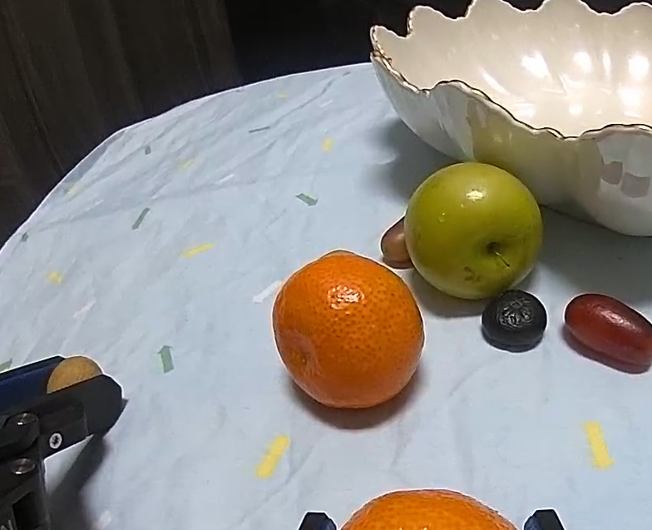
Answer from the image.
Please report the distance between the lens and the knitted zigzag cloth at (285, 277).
Not visible

Could you work out the distance between pixel (84, 169) and pixel (565, 333)?
371 millimetres

Where in the image can you see a dark berry?
(513, 319)

Give a pixel on the red date, and its distance along the optical axis in millimeters.
(611, 332), 141 millimetres

Any brown fruit in view? (Y/N)
Y

Estimate, in the real 3D scene, the distance from pixel (201, 145) to pixel (493, 117).
247 millimetres

